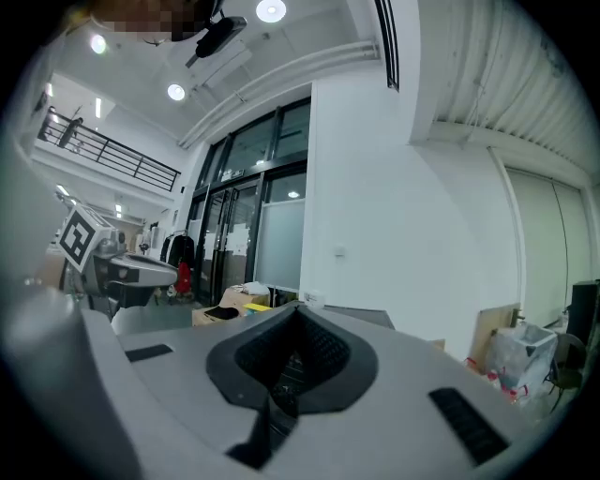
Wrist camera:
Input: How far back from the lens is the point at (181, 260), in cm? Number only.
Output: 268.4
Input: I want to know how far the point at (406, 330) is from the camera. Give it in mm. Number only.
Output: 893
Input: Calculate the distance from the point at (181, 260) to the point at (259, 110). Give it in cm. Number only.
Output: 416.2
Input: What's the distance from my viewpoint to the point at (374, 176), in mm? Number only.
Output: 1269
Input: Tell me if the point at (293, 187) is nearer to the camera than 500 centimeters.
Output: Yes.
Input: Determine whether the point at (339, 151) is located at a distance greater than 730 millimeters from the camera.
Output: Yes.
